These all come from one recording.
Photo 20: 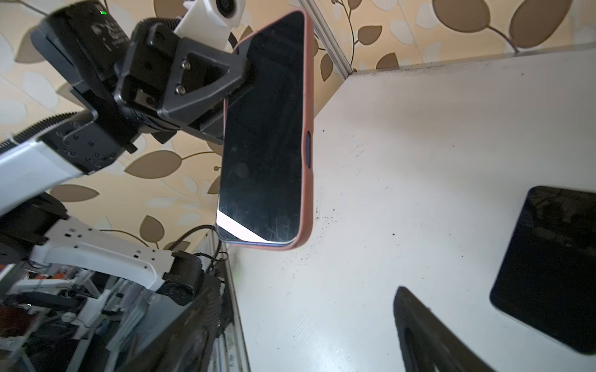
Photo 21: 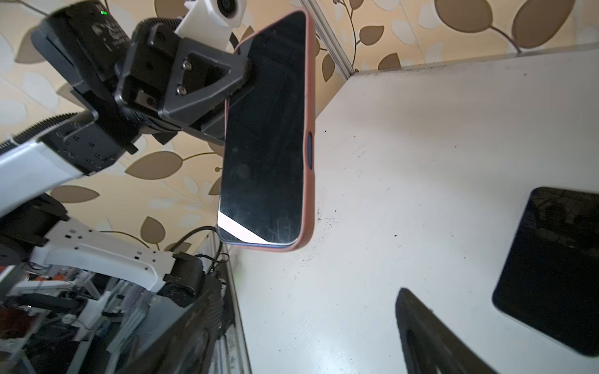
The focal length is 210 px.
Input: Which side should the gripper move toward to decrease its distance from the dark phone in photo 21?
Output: Right
